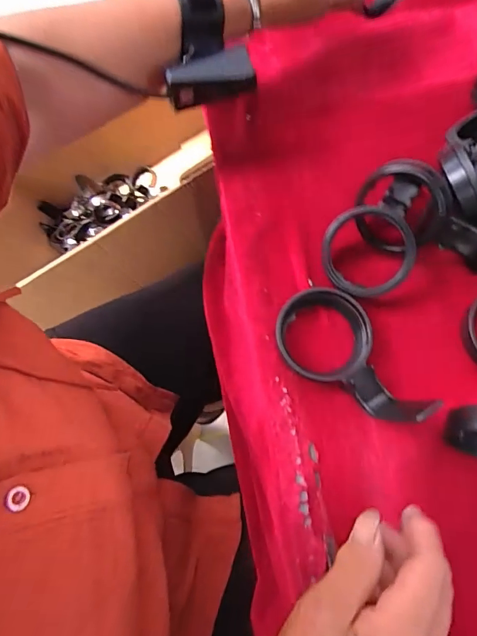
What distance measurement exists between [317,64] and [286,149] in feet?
0.386

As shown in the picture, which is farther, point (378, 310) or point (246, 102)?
point (246, 102)

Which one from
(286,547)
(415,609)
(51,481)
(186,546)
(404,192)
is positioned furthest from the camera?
(186,546)

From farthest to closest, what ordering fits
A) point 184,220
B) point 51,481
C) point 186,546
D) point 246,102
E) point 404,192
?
1. point 184,220
2. point 246,102
3. point 186,546
4. point 404,192
5. point 51,481

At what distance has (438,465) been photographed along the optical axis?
0.936 feet

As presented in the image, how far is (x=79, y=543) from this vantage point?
217mm

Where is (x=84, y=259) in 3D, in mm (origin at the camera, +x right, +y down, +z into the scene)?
(-245, -93, 644)

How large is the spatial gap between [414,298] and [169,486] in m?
0.261

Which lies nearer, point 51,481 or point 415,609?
point 415,609

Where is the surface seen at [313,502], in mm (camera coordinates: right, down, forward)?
(52, 130, 283)

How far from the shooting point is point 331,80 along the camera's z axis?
1.339ft

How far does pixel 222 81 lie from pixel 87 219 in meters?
0.833

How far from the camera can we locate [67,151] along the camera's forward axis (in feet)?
3.580

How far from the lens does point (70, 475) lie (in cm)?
22.7

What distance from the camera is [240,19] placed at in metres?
0.332

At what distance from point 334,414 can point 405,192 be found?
17.6 centimetres

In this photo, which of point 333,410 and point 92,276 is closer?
point 333,410

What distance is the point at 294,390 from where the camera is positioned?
309mm

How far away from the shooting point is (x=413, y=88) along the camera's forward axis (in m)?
0.405

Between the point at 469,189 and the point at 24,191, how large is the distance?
1.109 m

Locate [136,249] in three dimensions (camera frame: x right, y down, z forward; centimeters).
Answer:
(-16.2, -10.8, 64.1)

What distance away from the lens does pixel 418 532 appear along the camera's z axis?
219 millimetres

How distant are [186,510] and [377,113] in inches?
16.39
